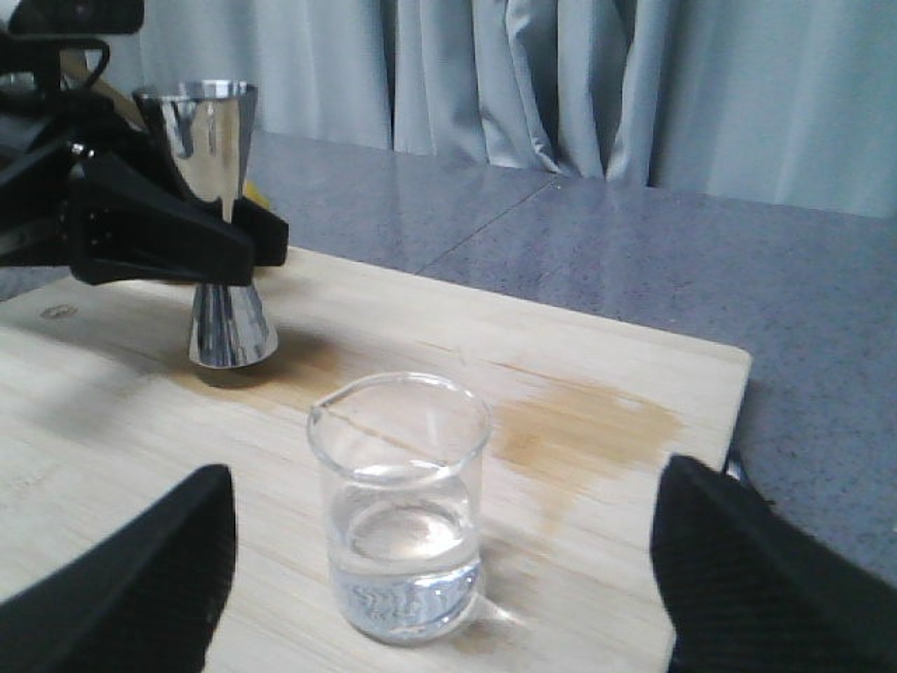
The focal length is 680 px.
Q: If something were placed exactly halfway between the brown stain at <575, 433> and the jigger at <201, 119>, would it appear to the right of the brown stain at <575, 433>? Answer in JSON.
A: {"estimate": "no"}
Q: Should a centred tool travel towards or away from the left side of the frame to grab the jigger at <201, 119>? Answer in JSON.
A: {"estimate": "towards"}
